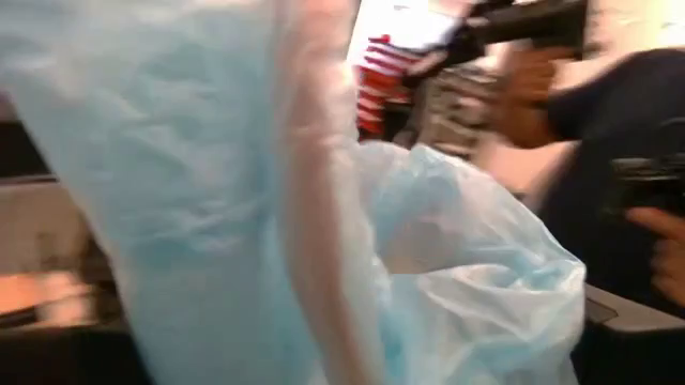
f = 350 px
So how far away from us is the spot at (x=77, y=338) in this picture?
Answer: 1.4 inches
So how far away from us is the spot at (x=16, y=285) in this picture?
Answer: 24.1 inches
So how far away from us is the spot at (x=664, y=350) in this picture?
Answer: 2.0 inches
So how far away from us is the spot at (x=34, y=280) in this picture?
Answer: 24.8 inches
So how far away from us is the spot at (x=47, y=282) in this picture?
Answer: 24.9 inches
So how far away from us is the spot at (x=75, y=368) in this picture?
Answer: 1.4 inches
